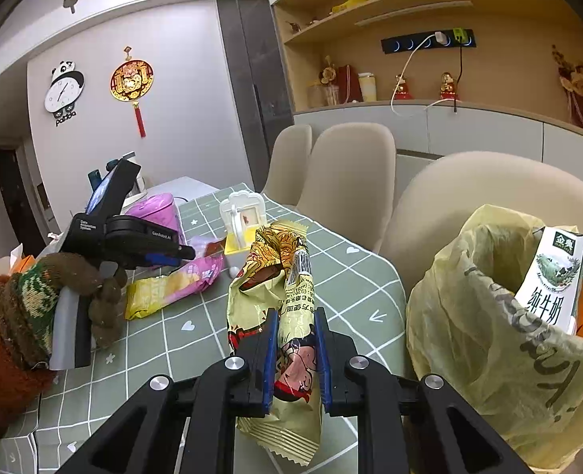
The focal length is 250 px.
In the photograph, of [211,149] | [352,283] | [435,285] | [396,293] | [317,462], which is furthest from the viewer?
[211,149]

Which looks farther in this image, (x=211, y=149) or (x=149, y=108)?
(x=211, y=149)

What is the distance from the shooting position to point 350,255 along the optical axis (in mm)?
273

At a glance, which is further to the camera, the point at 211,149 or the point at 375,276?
the point at 211,149

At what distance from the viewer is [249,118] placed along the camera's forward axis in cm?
177.3

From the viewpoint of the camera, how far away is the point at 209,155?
6.396 feet

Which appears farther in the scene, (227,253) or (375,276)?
(227,253)

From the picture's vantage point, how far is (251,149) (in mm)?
1953

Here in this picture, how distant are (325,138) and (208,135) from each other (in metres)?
1.371

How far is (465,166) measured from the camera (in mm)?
223

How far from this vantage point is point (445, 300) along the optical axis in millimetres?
138

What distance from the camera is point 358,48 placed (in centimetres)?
102.2

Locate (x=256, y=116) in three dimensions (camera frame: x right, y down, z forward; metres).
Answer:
(-0.260, -0.900, 1.677)

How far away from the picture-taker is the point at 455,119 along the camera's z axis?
1.958 ft

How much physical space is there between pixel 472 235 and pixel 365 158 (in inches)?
25.76

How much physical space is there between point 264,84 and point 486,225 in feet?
5.433

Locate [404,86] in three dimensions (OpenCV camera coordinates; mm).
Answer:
(511, -706, 896)

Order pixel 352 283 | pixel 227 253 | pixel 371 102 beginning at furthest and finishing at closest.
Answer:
1. pixel 371 102
2. pixel 227 253
3. pixel 352 283

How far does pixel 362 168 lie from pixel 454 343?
73.9cm

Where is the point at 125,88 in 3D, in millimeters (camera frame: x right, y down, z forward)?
(-1287, -1187, 1340)

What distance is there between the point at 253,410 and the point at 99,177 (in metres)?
1.277

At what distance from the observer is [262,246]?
164mm

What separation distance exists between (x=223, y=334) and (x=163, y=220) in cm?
18.6
